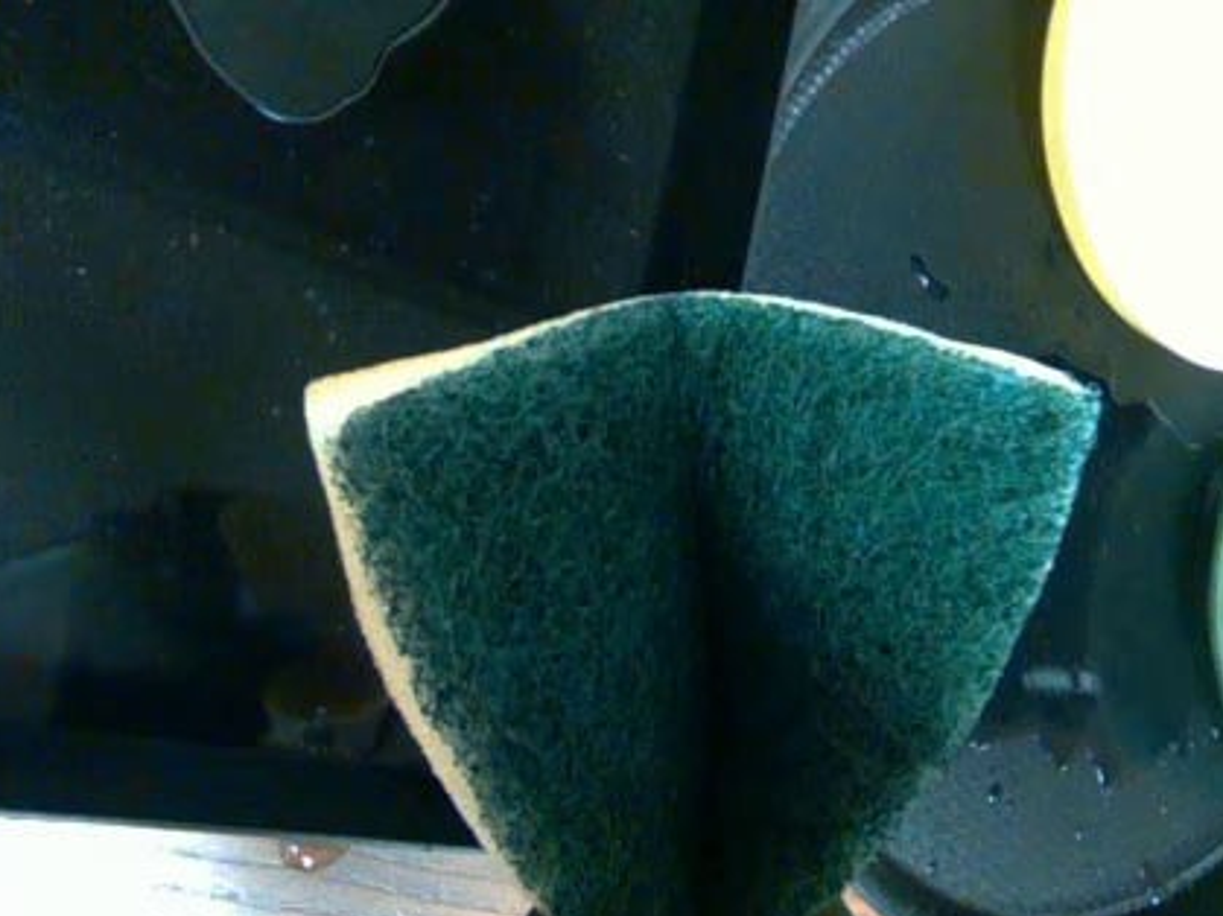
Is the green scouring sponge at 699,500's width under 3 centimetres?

No

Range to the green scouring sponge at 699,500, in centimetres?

Seen from the camera, the green scouring sponge at 699,500 lies at a depth of 8.0 centimetres.

